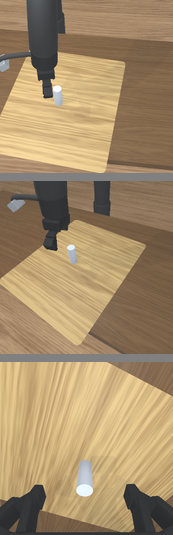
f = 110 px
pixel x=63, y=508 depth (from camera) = 11.5 inches
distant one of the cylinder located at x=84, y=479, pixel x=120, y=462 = pixel x=120, y=462
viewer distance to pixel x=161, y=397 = 7.1 inches
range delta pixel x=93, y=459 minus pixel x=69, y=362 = 2.6 inches
